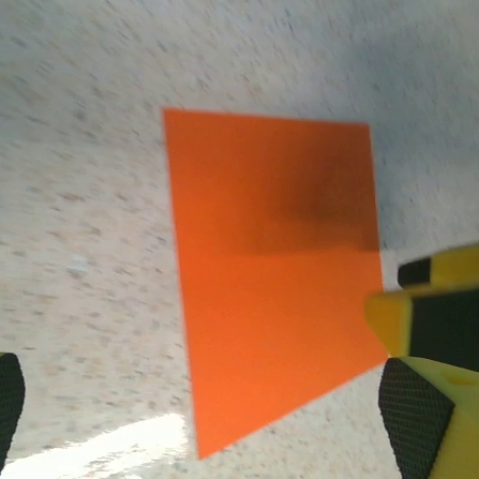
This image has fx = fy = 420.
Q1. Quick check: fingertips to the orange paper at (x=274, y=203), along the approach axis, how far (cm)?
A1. 17.5 cm from the fingertips.

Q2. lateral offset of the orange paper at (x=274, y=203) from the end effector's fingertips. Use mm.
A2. Roughly 46 mm to the right.

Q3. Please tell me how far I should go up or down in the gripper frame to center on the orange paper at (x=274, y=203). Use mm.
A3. The gripper should go 38 mm down.

